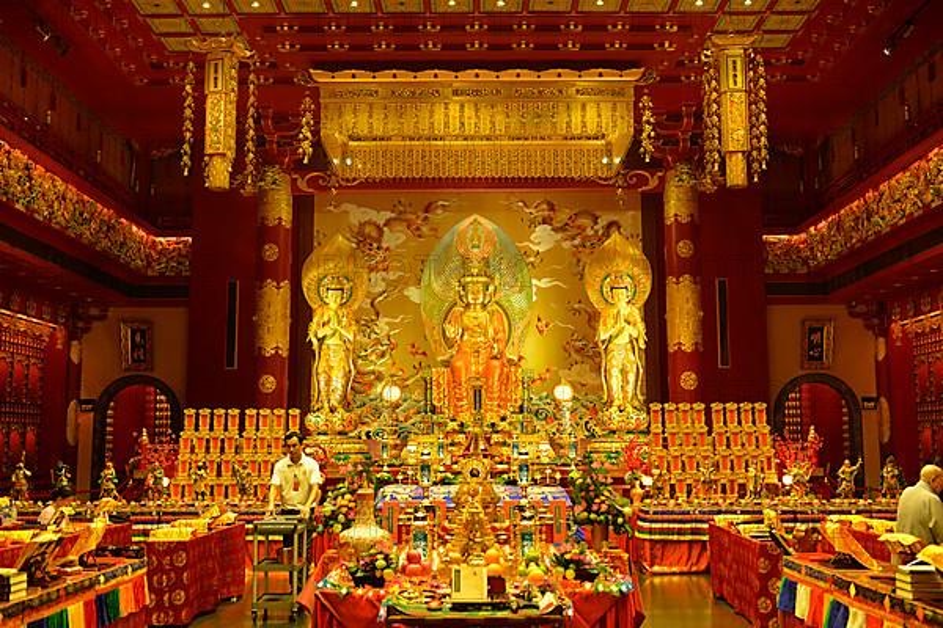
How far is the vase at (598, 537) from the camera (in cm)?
529.7
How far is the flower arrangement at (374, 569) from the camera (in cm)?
435.9
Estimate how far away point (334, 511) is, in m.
5.40
